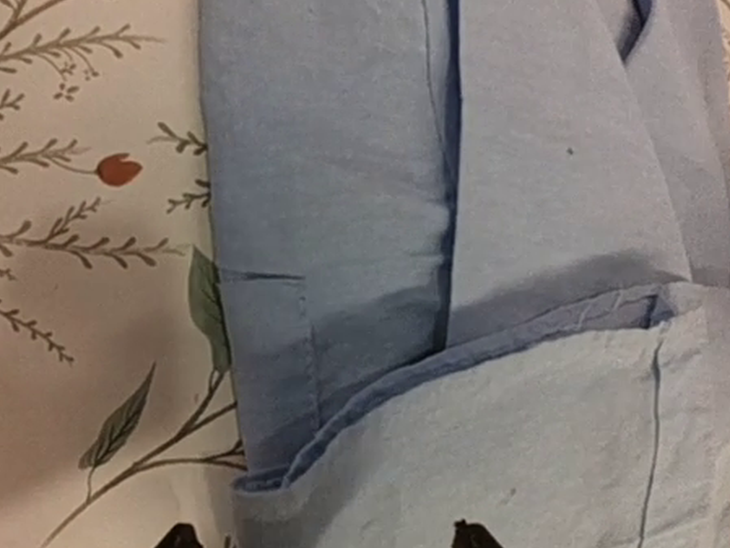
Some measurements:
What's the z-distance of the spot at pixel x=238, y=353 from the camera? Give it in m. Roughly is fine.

about 0.12 m

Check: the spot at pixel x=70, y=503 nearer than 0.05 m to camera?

no

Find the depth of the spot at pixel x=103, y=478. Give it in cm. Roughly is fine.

about 11 cm

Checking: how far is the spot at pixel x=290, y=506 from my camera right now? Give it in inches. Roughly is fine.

about 4 in

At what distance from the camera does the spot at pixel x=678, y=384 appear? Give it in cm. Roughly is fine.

about 16 cm

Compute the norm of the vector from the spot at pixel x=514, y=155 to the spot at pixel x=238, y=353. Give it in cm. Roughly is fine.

about 9 cm

